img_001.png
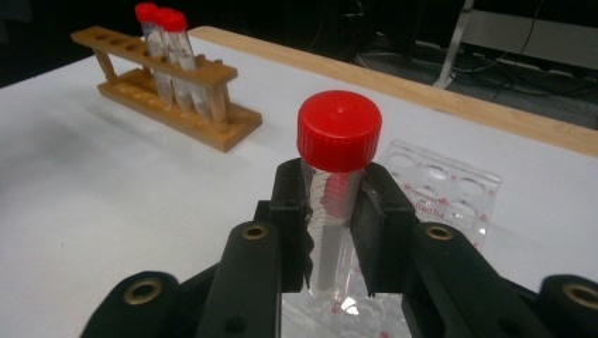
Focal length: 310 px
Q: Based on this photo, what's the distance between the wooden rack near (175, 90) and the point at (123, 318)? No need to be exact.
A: approximately 13 in
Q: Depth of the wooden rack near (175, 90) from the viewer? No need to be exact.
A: approximately 13 in
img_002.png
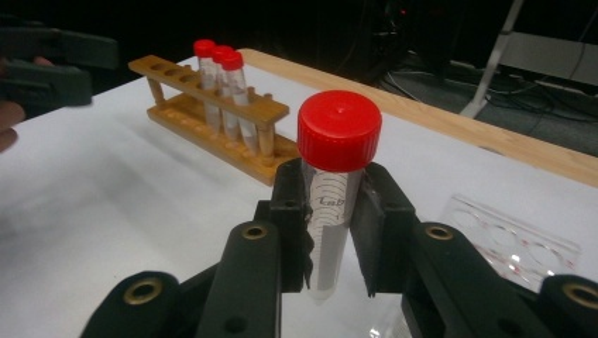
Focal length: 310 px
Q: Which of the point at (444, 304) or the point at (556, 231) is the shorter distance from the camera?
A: the point at (444, 304)
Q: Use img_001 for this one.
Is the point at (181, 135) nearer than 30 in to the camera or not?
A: yes
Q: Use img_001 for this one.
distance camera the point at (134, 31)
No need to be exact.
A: approximately 51 in
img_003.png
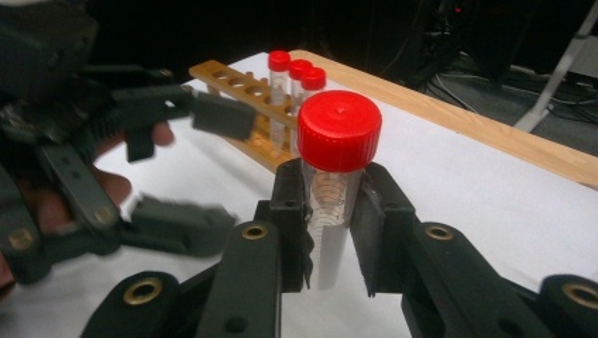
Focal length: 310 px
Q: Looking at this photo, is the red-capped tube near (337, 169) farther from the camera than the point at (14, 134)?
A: no
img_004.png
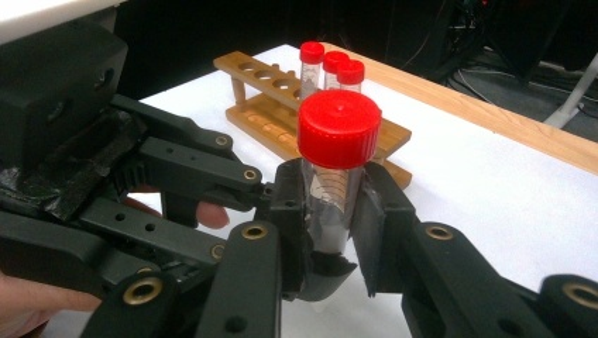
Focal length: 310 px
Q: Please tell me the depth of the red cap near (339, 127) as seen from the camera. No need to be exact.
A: approximately 2 in
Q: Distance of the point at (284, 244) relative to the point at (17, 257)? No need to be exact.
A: approximately 3 in
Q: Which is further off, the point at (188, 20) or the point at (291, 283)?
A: the point at (188, 20)
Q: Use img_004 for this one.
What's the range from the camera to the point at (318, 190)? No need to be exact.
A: approximately 3 in
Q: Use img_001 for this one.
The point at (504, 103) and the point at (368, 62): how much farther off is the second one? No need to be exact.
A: approximately 14 in
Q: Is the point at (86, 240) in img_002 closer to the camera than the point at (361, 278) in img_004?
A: no
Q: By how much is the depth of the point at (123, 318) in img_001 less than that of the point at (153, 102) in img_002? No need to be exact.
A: 17 in
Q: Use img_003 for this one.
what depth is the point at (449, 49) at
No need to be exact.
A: approximately 70 in
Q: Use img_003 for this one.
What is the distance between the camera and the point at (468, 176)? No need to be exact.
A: approximately 13 in
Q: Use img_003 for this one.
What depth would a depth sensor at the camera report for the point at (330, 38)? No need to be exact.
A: approximately 64 in
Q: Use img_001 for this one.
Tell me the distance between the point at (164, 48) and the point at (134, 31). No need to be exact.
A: approximately 48 in
